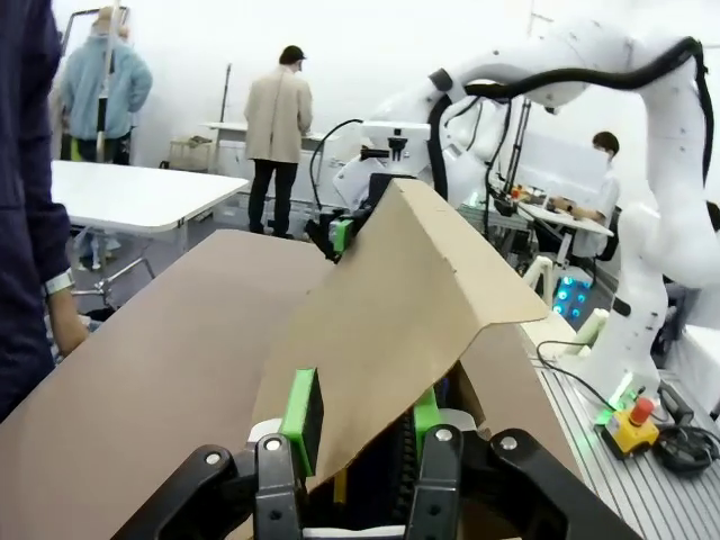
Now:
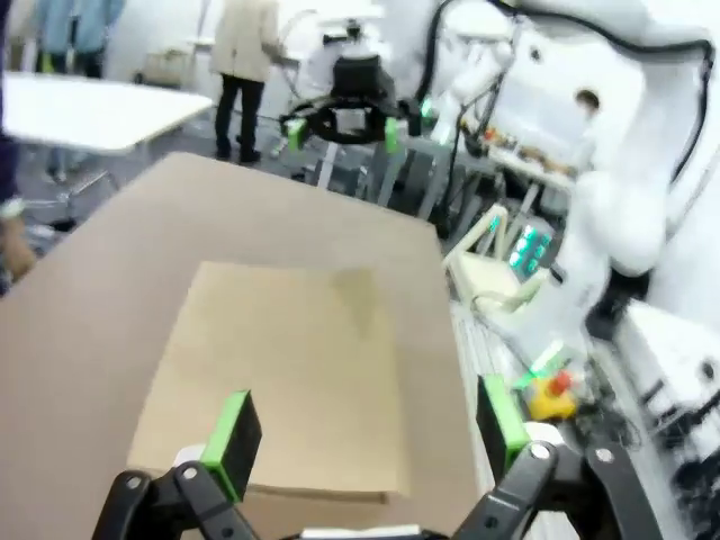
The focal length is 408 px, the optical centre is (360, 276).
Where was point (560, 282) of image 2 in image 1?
[625, 315]
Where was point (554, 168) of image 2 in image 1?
[583, 215]
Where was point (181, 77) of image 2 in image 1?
[207, 164]
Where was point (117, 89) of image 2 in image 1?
[151, 173]
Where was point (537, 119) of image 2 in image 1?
[560, 168]
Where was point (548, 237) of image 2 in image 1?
[587, 284]
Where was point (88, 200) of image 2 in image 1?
[123, 287]
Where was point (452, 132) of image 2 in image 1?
[481, 193]
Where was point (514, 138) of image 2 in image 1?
[541, 192]
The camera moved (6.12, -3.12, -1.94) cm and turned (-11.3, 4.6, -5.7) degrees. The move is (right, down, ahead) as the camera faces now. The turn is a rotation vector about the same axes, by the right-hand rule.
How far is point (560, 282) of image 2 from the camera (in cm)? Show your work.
Match in image 1: (625, 315)
Lens distortion: too large to triangulate
Depth by eye ≈ 70.8 cm
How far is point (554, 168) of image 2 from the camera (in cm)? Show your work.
Match in image 1: (583, 215)
Lens distortion: too large to triangulate
Depth by eye ≈ 228.5 cm
